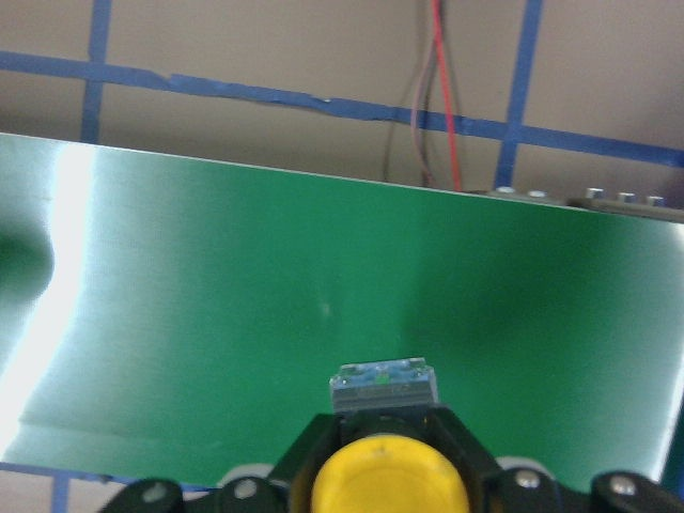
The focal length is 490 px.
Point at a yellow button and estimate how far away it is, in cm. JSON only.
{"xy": [383, 472], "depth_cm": 11.9}
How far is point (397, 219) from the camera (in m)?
0.219
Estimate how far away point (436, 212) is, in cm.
21.9
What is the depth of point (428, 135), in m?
0.281
